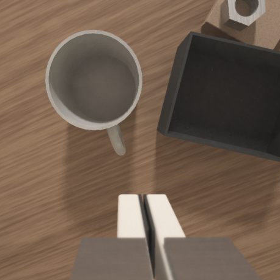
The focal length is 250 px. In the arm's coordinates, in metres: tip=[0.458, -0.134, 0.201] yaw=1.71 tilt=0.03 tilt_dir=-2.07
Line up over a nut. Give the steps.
Nut: at (238, 20)
Going straight down, the gripper lands at: (132, 146)
Error right in the picture ≈ 0.114 m
Error up in the picture ≈ 0.145 m
Picture right, in the arm's axes = (cos(yaw), sin(yaw)) = (cos(1.71), sin(1.71)) = (-0.139, 0.990)
Picture up, in the arm's axes = (-sin(yaw), cos(yaw)) = (-0.990, -0.139)
Move = error right × picture right + error up × picture up = 0.114 × (-0.139, 0.990) + 0.145 × (-0.990, -0.139) = (-0.159, 0.093) m
Target = tip + move = (0.458, -0.134) + (-0.159, 0.093) = (0.299, -0.041) m
Distance to move = √((-0.159)² + 0.093²) = 0.184 m
Lined up already (within 0.02 m)? 0.184 ≥ 0.02, so no
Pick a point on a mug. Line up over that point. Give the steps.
Mug: at (95, 82)
Going straight down, the gripper lands at: (132, 146)
Error right in the picture ≈ -0.050 m
Error up in the picture ≈ 0.086 m
Picture right, in the arm's axes = (cos(yaw), sin(yaw)) = (cos(1.71), sin(1.71)) = (-0.139, 0.990)
Picture up, in the arm's axes = (-sin(yaw), cos(yaw)) = (-0.990, -0.139)
Move = error right × picture right + error up × picture up = -0.050 × (-0.139, 0.990) + 0.086 × (-0.990, -0.139) = (-0.078, -0.061) m
Target = tip + move = (0.458, -0.134) + (-0.078, -0.061) = (0.380, -0.195) m
Distance to move = √((-0.078)² + (-0.061)²) = 0.099 m
Lined up already (within 0.02 m)? 0.099 ≥ 0.02, so no
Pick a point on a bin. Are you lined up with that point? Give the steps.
Bin: at (239, 98)
Going straight down, the gripper lands at: (132, 146)
Error right in the picture ≈ 0.138 m
Error up in the picture ≈ 0.061 m
Picture right, in the arm's axes = (cos(yaw), sin(yaw)) = (cos(1.71), sin(1.71)) = (-0.139, 0.990)
Picture up, in the arm's axes = (-sin(yaw), cos(yaw)) = (-0.990, -0.139)
Move = error right × picture right + error up × picture up = 0.138 × (-0.139, 0.990) + 0.061 × (-0.990, -0.139) = (-0.080, 0.128) m
Target = tip + move = (0.458, -0.134) + (-0.080, 0.128) = (0.378, -0.006) m
Distance to move = √((-0.080)² + 0.128²) = 0.151 m
Lined up (within 0.02 m)? 0.151 ≥ 0.02, so no
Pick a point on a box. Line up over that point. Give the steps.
Box: at (260, 28)
Going straight down, the gripper lands at: (132, 146)
Error right in the picture ≈ 0.149 m
Error up in the picture ≈ 0.142 m
Picture right, in the arm's axes = (cos(yaw), sin(yaw)) = (cos(1.71), sin(1.71)) = (-0.139, 0.990)
Picture up, in the arm's axes = (-sin(yaw), cos(yaw)) = (-0.990, -0.139)
Move = error right × picture right + error up × picture up = 0.149 × (-0.139, 0.990) + 0.142 × (-0.990, -0.139) = (-0.161, 0.128) m
Target = tip + move = (0.458, -0.134) + (-0.161, 0.128) = (0.297, -0.006) m
Distance to move = √((-0.161)² + 0.128²) = 0.206 m
Lined up already (within 0.02 m)? 0.206 ≥ 0.02, so no
